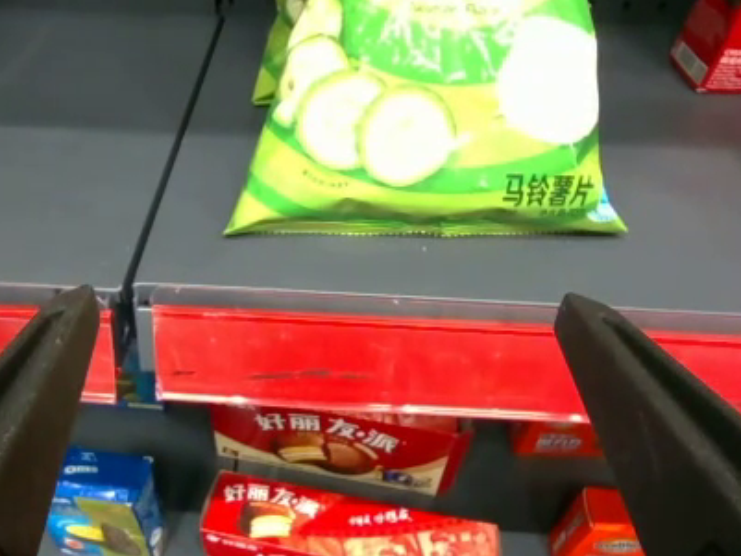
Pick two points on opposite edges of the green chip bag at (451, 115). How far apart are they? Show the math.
Actual size ≈ 13.3 cm
Edge pixels: (268, 115), (597, 115)
Size in the image = 597 - 268 = 329 px
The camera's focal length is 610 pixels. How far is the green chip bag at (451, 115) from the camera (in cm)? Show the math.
Depth = focal length * actual size / size in the image = 610 * 13.3 / 329 = 24.7 cm
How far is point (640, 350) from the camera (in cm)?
10.0
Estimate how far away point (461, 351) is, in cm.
24.4
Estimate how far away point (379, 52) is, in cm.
23.8
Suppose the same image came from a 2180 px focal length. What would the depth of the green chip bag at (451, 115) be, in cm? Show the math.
Depth = focal length * actual size / size in the image = 2180 * 13.3 / 329 = 88.1 cm
